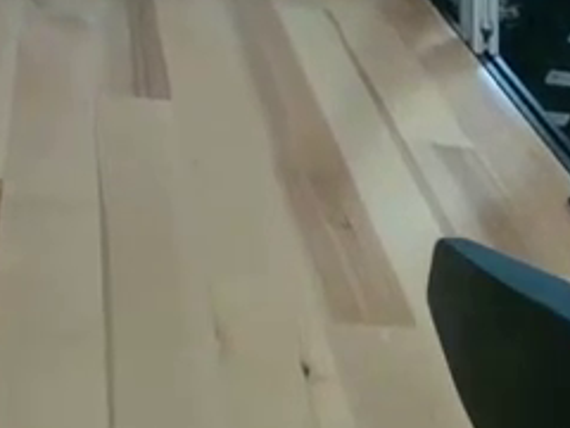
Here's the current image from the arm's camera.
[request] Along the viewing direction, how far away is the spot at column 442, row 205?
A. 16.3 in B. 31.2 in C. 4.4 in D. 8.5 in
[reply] A
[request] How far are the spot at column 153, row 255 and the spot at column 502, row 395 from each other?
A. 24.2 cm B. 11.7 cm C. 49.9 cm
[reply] A
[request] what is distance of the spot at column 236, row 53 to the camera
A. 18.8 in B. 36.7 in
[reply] A
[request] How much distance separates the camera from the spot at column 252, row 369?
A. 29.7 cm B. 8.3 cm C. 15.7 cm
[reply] A
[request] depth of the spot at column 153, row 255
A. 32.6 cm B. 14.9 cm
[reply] A
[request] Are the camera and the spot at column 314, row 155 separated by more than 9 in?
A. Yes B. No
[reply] A
